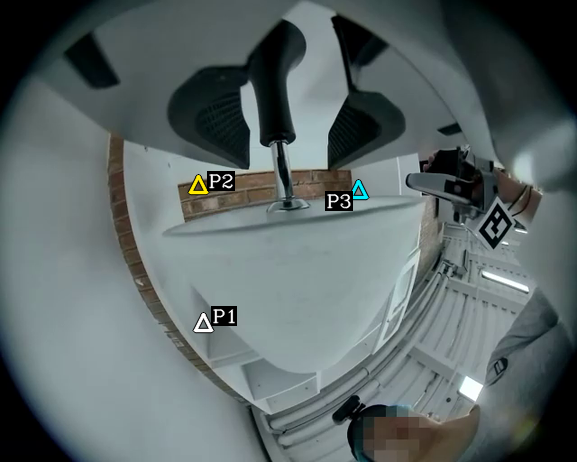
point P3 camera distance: 56.2 cm.
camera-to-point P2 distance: 41.5 cm.
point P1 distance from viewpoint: 29.4 cm.
